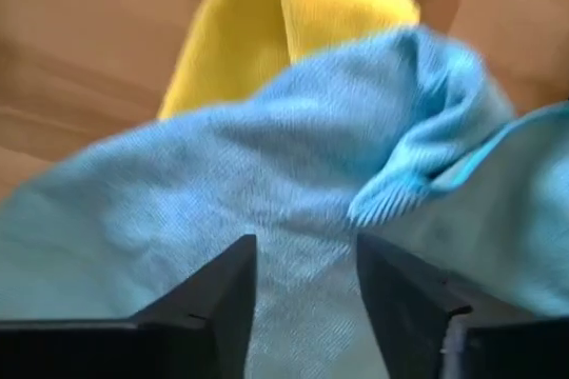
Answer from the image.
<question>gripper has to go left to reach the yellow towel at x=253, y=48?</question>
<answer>yes</answer>
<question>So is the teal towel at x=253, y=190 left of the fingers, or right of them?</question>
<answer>left</answer>
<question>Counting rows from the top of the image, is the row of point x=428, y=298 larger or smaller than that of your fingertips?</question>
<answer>larger</answer>
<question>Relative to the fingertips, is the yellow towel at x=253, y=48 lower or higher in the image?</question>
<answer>higher</answer>
